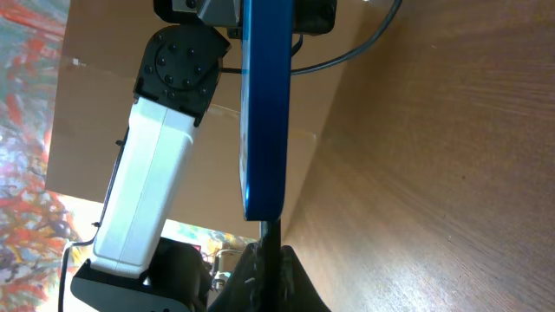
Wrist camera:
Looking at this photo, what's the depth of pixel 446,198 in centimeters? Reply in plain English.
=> I'd say 36.8 centimetres.
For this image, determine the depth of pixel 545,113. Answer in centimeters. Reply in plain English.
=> The camera is 28.1 centimetres from pixel 545,113.
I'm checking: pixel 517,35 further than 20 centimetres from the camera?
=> yep
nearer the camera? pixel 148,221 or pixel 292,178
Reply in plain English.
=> Closer: pixel 148,221
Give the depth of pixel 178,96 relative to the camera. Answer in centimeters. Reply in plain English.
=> Roughly 23.7 centimetres from the viewpoint.
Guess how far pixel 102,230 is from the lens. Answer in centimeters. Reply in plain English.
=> It's roughly 27.0 centimetres from the lens.
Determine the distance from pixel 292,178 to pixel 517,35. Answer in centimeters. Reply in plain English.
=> About 66.2 centimetres.
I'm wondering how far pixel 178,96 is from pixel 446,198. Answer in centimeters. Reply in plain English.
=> approx 35.1 centimetres
